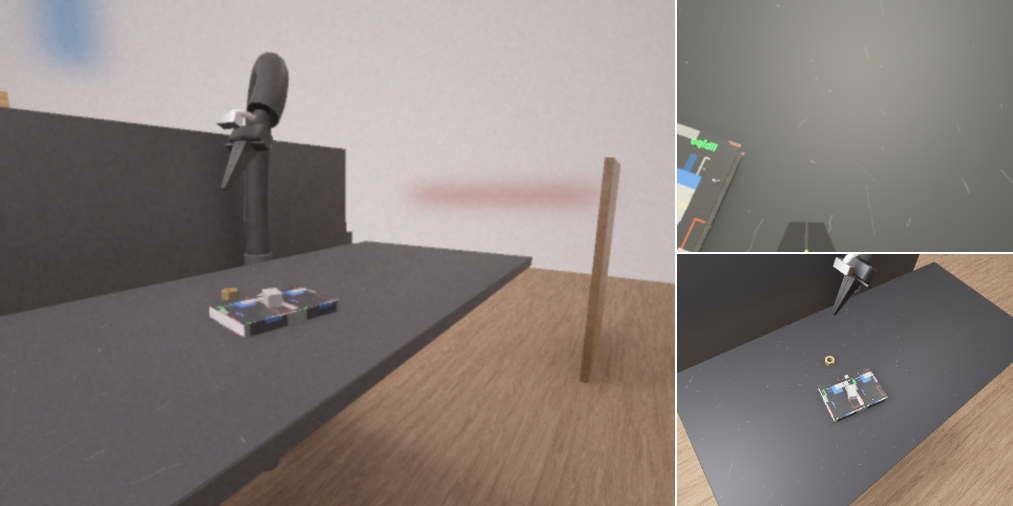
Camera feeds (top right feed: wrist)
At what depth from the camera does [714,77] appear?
1.307 feet

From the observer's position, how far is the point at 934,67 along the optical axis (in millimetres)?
427

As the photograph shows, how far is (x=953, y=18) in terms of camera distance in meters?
0.458

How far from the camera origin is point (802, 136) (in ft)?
1.246

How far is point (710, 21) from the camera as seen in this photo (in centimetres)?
42.8

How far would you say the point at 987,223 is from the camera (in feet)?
1.186

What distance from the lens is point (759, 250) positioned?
0.331 metres
